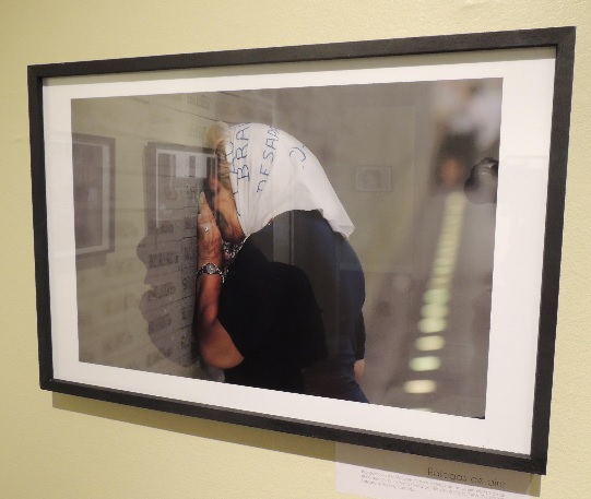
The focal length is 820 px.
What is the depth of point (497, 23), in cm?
85.2
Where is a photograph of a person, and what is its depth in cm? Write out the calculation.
Position in the image: (300, 238)
Endpoints: (74, 215), (494, 245)
Size in the image = sqrt((494 - 74)**2 + (245 - 215)**2) = 421 px
Actual size ~ 47.0 cm
Depth = focal length * actual size / size in the image = 820 * 47.0 / 421 = 91.5 cm
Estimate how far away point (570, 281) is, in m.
0.852
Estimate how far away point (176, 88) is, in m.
0.957
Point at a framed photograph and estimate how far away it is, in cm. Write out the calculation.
Position in the image: (312, 237)
Endpoints: (37, 220), (557, 254)
Size in the image = sqrt((557 - 37)**2 + (254 - 220)**2) = 521 px
Actual size ~ 57.9 cm
Depth = focal length * actual size / size in the image = 820 * 57.9 / 521 = 91.1 cm
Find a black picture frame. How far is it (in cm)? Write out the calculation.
Position in the image: (321, 57)
Endpoints: (33, 210), (557, 245)
Size in the image = sqrt((557 - 33)**2 + (245 - 210)**2) = 525 px
Actual size ~ 56.8 cm
Depth = focal length * actual size / size in the image = 820 * 56.8 / 525 = 88.7 cm
